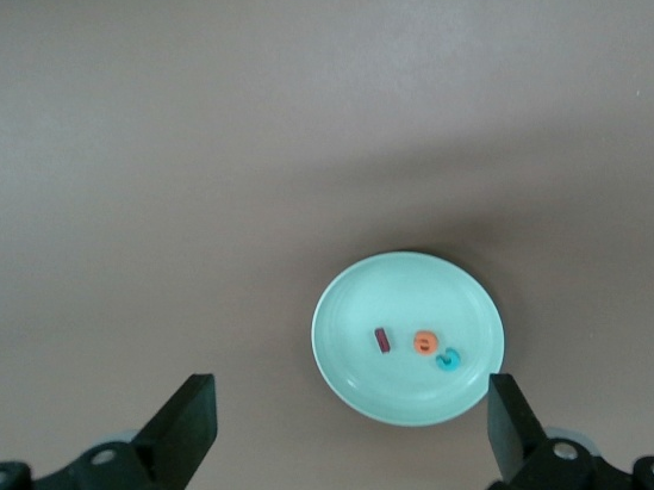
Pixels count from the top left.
Check whether the pale mint-green plate measures more than 400 millimetres from side to side. Answer: no
